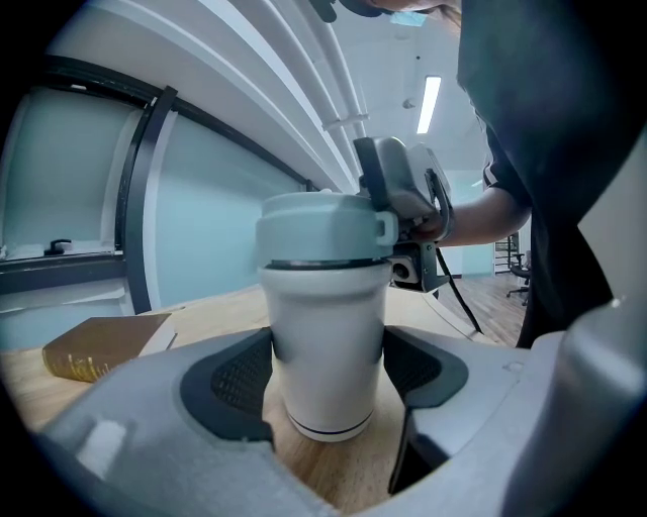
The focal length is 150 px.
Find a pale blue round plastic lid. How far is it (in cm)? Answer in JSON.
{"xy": [301, 226], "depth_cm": 6.1}
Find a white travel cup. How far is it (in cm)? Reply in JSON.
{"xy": [325, 244], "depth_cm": 6.2}
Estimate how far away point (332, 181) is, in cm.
195.0
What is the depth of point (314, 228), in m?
0.061
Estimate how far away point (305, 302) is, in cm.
6.6
